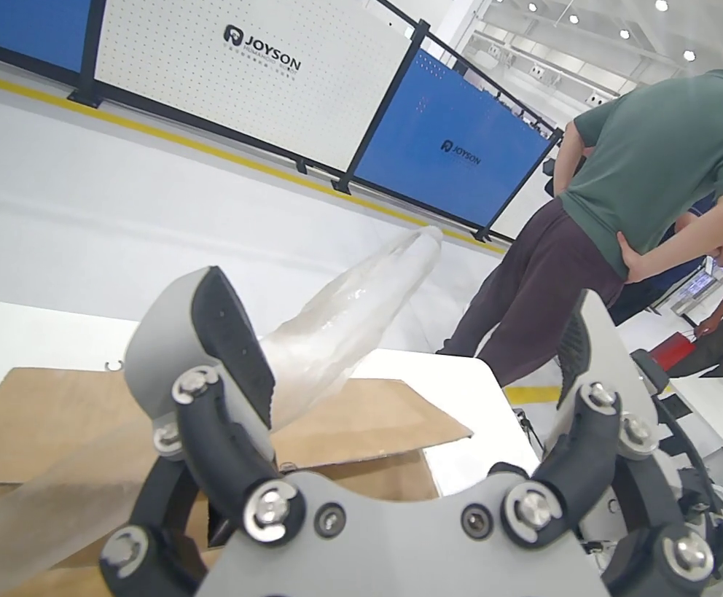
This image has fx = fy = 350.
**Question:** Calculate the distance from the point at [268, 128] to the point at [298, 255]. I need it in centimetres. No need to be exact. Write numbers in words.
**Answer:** Ninety-one centimetres

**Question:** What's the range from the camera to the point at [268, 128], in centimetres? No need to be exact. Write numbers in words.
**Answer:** Two hundred ten centimetres

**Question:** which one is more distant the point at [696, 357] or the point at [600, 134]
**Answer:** The point at [696, 357]

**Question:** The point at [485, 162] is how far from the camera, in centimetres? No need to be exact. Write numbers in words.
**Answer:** Two hundred sixty-one centimetres

